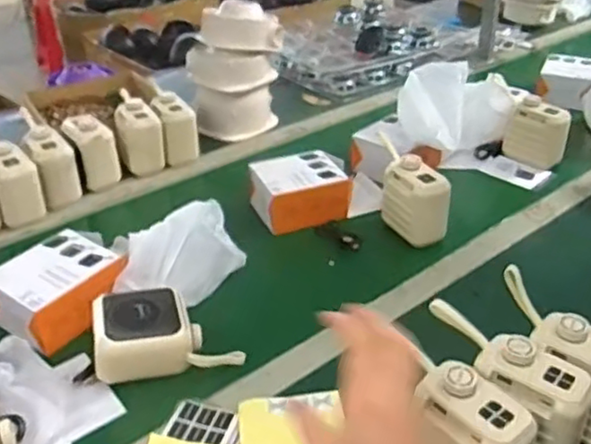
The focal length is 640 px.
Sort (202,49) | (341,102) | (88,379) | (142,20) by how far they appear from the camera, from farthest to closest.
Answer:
(142,20) > (341,102) > (202,49) > (88,379)

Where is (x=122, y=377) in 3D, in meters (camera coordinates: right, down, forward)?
(-0.166, 0.148, 0.624)

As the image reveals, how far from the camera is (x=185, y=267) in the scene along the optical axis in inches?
28.71

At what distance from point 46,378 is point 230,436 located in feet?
0.664

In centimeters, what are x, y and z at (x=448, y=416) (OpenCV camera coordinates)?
(11.6, 14.7, 49.3)

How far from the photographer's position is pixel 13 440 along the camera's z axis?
564mm

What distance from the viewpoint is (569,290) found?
76.6 cm

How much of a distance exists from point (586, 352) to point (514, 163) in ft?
1.747

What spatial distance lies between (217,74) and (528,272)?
23.33 inches

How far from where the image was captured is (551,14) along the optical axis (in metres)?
1.609

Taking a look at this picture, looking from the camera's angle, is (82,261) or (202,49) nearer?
(82,261)

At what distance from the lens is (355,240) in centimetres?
82.2

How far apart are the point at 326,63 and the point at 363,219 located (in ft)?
1.815

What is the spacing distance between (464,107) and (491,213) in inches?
6.79

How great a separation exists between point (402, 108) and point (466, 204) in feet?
0.625

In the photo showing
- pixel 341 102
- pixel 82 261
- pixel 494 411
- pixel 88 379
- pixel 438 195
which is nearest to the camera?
pixel 494 411

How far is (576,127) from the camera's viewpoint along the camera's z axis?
111.3 centimetres

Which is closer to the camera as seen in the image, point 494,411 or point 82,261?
point 494,411

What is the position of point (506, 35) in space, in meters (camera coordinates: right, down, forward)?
(0.512, -0.453, 1.535)

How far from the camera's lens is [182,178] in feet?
3.303

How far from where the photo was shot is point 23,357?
2.135ft

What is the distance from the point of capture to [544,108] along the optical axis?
0.985 meters

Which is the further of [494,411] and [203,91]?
[203,91]
